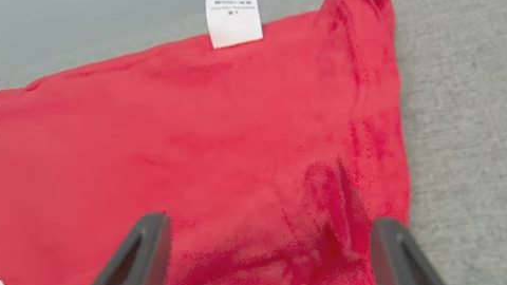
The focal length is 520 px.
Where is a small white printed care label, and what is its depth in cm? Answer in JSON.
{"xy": [230, 11], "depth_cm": 25.0}
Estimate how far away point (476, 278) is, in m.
0.137
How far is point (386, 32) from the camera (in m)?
0.202
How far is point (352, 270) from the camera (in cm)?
14.8
